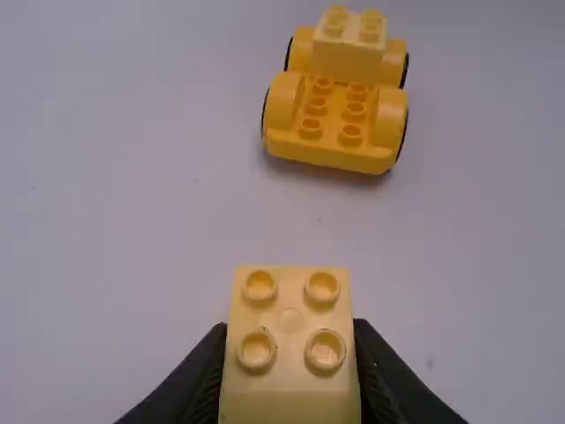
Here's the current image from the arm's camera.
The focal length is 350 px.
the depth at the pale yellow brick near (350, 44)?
The depth is 148 millimetres.

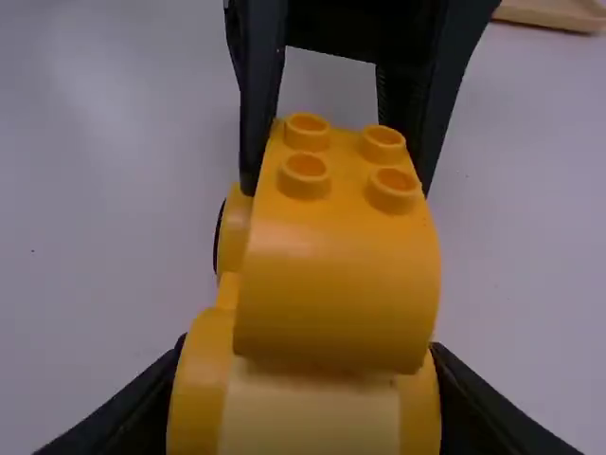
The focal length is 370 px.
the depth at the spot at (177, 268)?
The depth is 127 millimetres.

